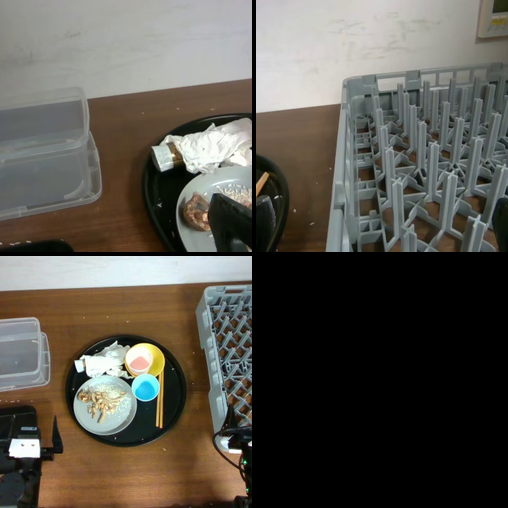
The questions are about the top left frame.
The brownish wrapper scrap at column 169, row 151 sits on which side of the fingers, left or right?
right

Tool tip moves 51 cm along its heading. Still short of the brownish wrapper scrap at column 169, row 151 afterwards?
nope

